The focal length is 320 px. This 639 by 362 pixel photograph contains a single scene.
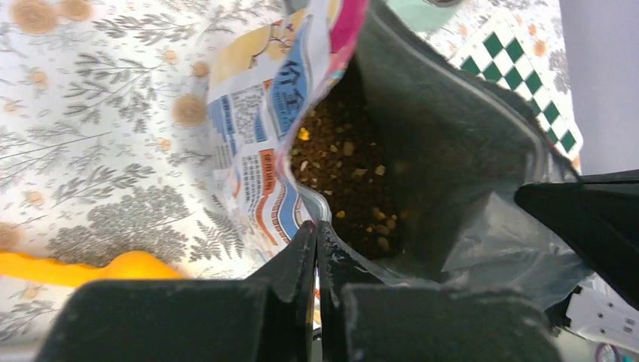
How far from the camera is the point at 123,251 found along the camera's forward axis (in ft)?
1.262

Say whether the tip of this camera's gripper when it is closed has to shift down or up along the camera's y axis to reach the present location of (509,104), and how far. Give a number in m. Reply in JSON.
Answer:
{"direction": "up", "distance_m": 0.063}

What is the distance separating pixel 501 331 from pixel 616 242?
7.09 inches

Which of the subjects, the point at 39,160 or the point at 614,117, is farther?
the point at 614,117

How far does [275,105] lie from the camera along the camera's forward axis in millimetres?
185

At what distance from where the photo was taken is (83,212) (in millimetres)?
369

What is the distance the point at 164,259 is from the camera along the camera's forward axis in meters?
0.401

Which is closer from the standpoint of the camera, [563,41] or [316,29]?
[316,29]

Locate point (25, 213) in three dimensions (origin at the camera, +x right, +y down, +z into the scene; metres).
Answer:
(-0.323, 0.031, 0.351)

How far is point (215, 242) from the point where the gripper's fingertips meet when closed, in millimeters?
309

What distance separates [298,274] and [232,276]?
0.378 m

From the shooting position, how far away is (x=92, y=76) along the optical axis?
1.212 feet

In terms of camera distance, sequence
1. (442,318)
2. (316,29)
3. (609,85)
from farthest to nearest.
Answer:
1. (609,85)
2. (316,29)
3. (442,318)

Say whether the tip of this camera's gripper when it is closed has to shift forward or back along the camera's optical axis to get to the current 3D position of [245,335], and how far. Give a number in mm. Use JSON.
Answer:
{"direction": "back", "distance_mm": 118}

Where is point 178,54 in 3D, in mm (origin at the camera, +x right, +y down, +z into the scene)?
(-178, -161, 400)

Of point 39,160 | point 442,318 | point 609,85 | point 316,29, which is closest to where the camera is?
point 442,318

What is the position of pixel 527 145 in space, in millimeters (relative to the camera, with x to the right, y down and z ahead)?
(117, -22, 182)

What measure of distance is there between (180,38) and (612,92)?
771 mm

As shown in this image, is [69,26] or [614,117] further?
[614,117]

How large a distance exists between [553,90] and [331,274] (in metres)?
0.748

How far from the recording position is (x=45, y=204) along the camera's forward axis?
35.7 centimetres

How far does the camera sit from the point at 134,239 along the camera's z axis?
0.388 m

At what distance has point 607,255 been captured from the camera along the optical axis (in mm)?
163

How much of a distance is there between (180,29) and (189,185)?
0.636 feet

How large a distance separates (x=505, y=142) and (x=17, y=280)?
1.590ft

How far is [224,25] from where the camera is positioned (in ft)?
1.373

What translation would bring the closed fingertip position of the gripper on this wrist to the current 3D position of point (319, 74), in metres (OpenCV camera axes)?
(0.001, -0.072, 0.008)
